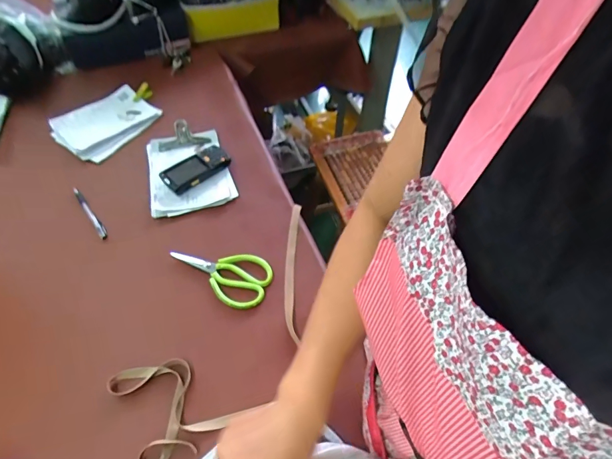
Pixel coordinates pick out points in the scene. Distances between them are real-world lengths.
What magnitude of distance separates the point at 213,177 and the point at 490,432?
748 millimetres

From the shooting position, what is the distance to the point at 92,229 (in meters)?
0.802

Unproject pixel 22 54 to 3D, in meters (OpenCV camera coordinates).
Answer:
(-0.737, -0.454, 1.033)

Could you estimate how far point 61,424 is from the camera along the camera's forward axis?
75.5cm

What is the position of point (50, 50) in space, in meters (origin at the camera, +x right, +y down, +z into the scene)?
(-0.679, -0.477, 1.058)

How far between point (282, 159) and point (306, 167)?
0.120 metres

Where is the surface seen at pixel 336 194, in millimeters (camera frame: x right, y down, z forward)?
(88, -99, 1129)

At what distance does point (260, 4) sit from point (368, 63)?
46.2cm

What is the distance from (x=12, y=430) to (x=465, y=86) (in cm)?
92.6

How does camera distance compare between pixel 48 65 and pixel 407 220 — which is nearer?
pixel 407 220

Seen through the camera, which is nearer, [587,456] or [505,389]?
[587,456]

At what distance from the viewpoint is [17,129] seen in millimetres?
974

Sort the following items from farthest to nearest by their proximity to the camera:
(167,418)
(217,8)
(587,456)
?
(217,8) > (167,418) > (587,456)

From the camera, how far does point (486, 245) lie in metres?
0.205

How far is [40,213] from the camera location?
0.851 metres

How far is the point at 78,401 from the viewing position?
0.774m

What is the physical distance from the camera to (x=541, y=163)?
186mm

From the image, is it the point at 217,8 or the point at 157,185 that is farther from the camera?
the point at 217,8

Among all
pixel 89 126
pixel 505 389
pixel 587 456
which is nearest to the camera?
pixel 587 456

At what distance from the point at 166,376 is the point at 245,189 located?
15.70 inches

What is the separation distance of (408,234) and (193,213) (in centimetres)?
64.0

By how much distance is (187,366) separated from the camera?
2.043ft

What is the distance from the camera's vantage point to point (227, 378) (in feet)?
2.008
